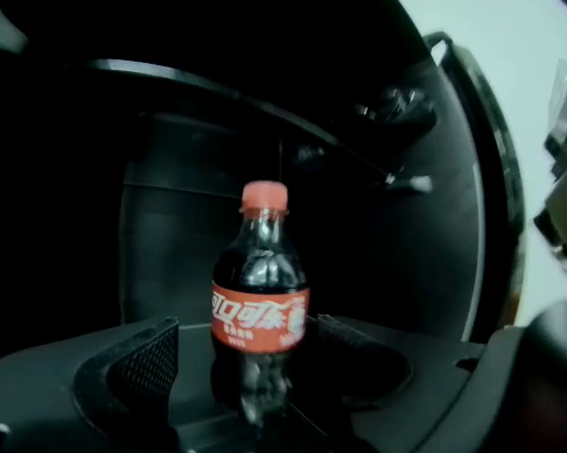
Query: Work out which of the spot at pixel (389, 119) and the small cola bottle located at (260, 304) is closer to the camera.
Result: the small cola bottle located at (260, 304)
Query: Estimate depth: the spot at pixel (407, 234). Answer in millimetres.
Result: 189 mm
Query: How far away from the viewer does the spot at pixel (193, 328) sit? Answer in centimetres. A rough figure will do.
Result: 21 cm
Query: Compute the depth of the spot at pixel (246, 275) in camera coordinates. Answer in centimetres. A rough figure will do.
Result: 8 cm
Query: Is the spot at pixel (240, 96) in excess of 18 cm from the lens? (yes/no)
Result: no
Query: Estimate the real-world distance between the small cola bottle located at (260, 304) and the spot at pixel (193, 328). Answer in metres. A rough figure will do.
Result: 0.21 m
